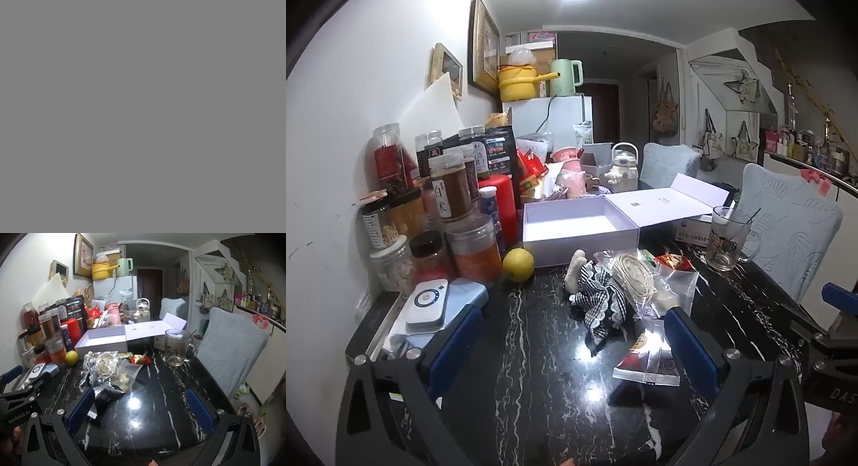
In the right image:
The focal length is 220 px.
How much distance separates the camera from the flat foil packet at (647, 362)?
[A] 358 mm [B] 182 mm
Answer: B
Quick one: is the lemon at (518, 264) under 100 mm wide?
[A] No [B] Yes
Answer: B
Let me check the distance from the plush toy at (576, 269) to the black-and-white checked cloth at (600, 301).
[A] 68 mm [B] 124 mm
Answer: A
